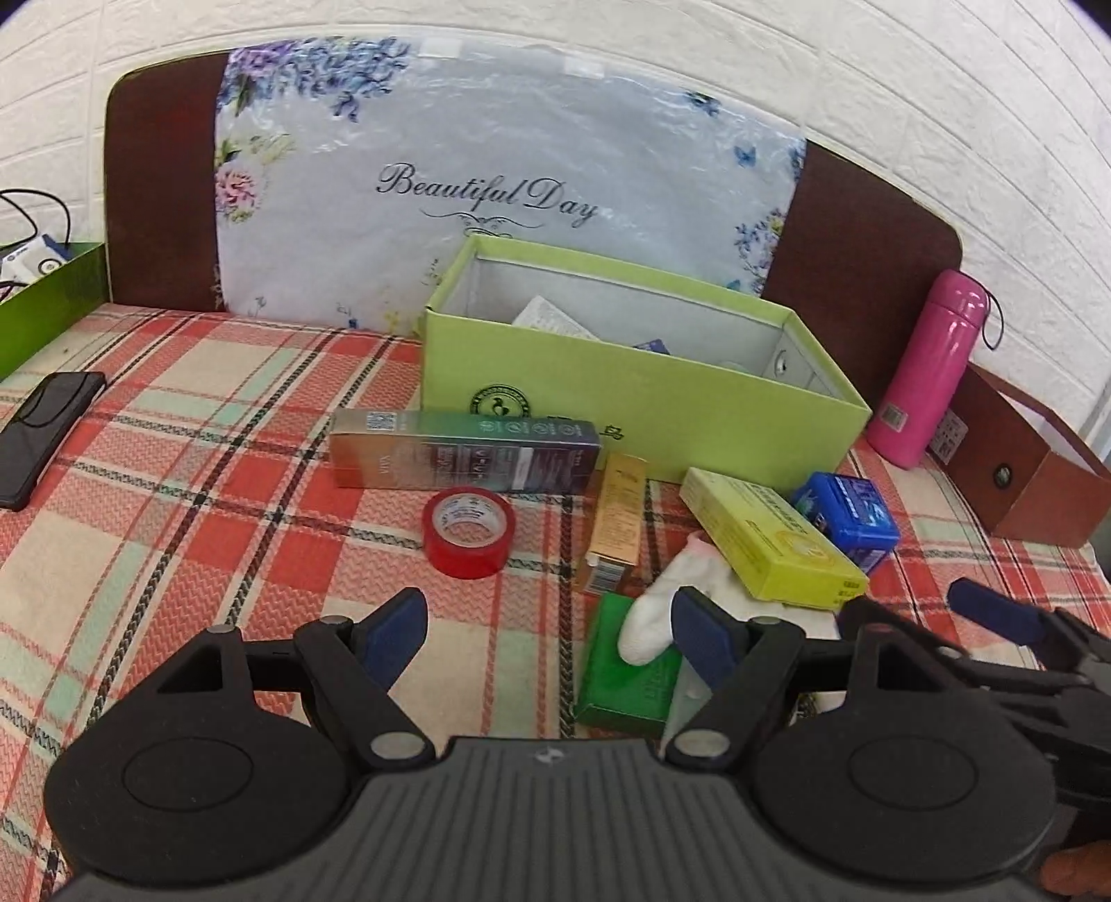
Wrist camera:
quick one: does the red tape roll at (471, 531) move right or left to get to the plaid cloth at (208, 554)?
1: left 2: right
-> 1
Is the red tape roll at (471, 531) small enough across to fit between gripper fingers set to 0.02 m?
1: No 2: Yes
-> 1
Picture-wise, does getting the gold carton at (614, 526) to the green box at (624, 388) require moving it down or up?
1: down 2: up
-> 2
The plaid cloth at (208, 554) is the destination. Which way should the green box at (624, 388) be pushed: left or right?
1: left 2: right
-> 1
In image coordinates, is the flat green pack at (629, 684) located right or left of the plaid cloth at (208, 554)?
1: left 2: right
-> 2
